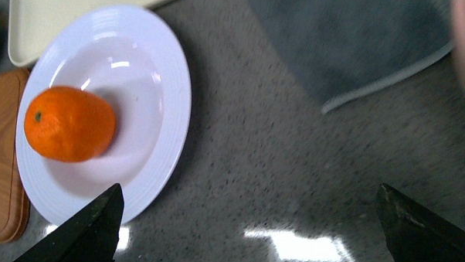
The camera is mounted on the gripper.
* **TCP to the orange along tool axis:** 5.9 in.
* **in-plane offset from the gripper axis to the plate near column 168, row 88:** 2.1 in to the left, then 1.6 in down.
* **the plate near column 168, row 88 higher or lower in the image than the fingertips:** Higher.
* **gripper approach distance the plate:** 6.9 in.
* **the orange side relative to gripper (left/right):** Left.
